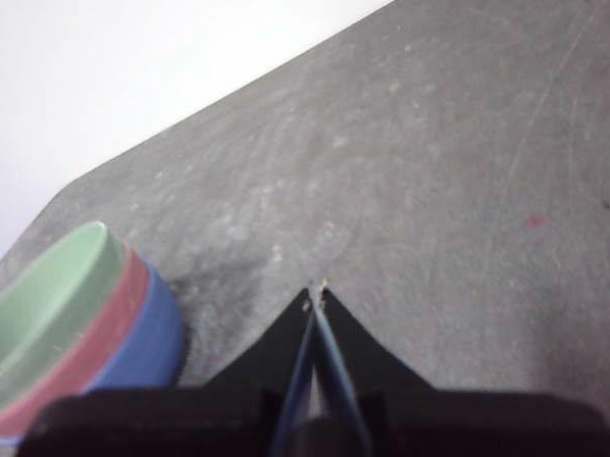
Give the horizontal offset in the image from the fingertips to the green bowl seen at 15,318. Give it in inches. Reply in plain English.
To line the gripper up with the green bowl seen at 15,318, it needs to move 9.2 in to the left.
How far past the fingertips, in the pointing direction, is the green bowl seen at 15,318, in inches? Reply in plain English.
The forward offset of the green bowl seen at 15,318 from the gripper's fingertips along the tool axis is 7.5 in.
